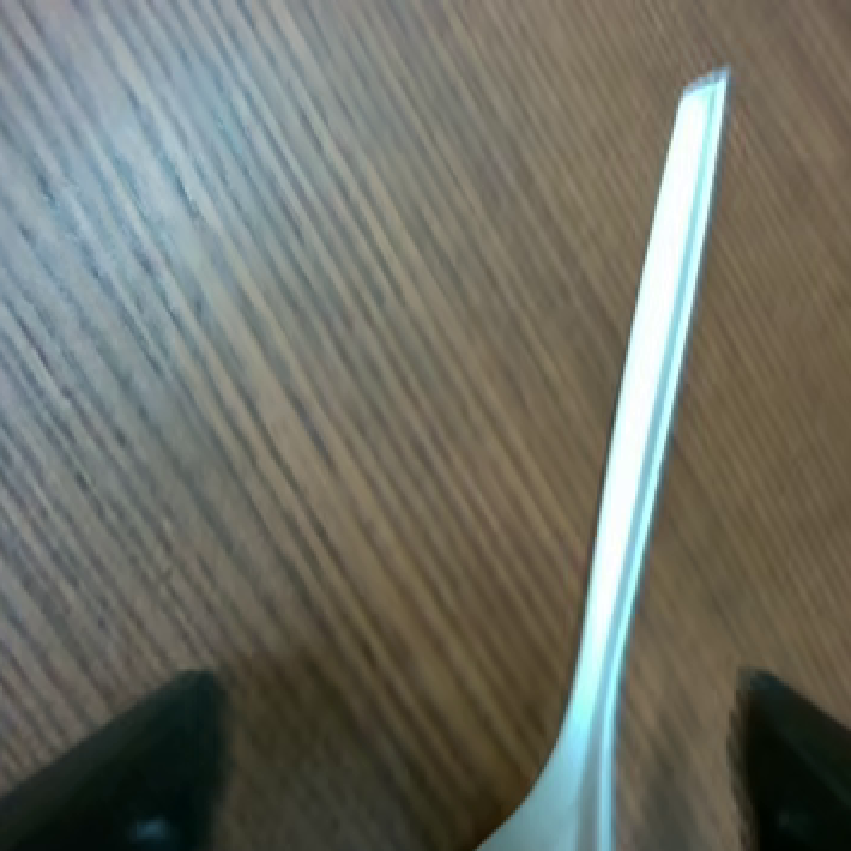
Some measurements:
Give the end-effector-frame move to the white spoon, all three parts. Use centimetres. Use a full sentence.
Along the gripper's own axes, the white spoon is offset from the fingertips by 1 centimetre to the right, 3 centimetres down and 1 centimetre forward.
